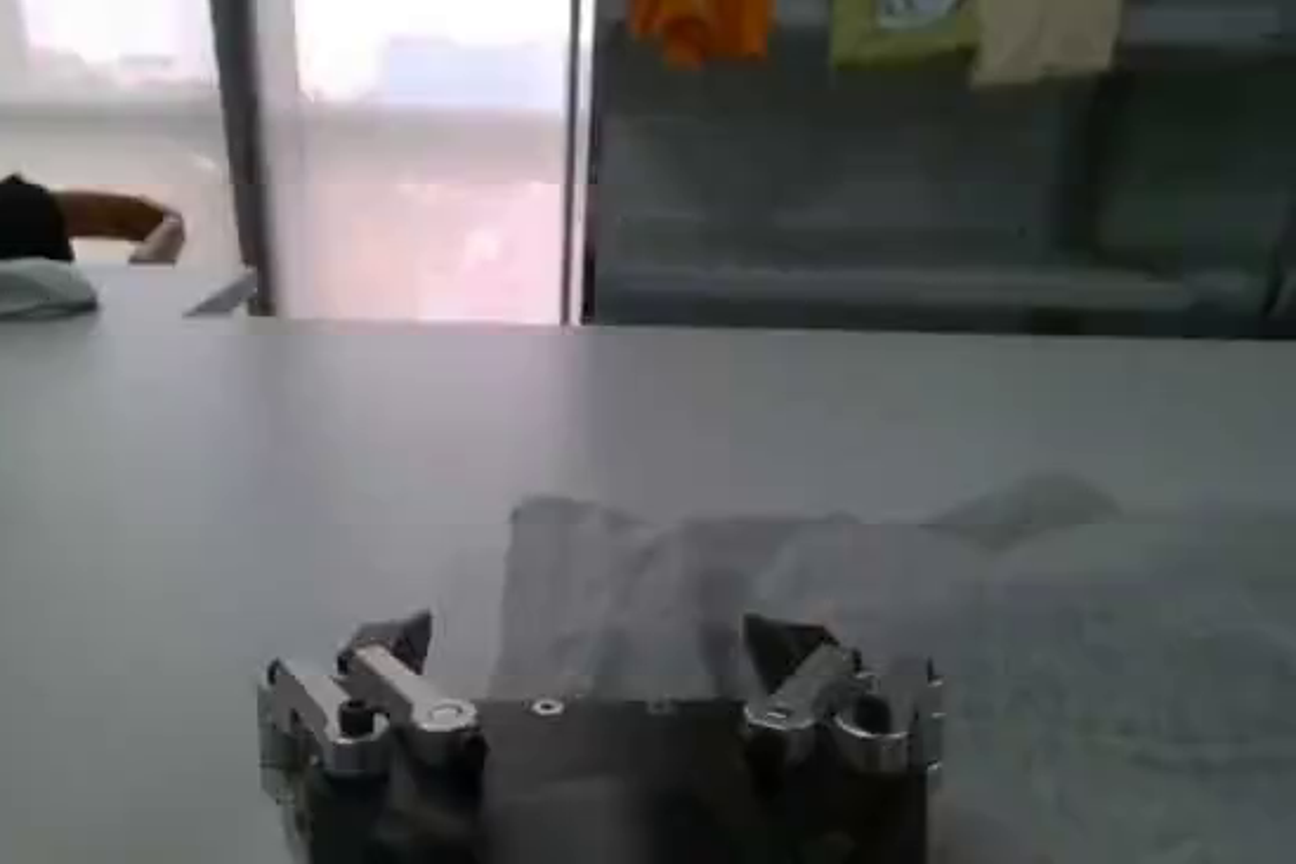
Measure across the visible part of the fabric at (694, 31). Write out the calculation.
True size ~ 17.6 cm
Edges: (631, 31), (768, 31)
Size in pixels = 768 - 631 = 137 px
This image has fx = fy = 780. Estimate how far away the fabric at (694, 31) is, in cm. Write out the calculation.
Depth = focal length * true size / size in pixels = 780 * 17.6 / 137 = 100.2 cm
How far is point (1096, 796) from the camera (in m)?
0.21
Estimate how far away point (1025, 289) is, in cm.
112.8
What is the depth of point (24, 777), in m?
0.20
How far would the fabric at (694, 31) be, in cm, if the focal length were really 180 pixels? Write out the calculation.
Depth = focal length * true size / size in pixels = 180 * 17.6 / 137 = 23.1 cm
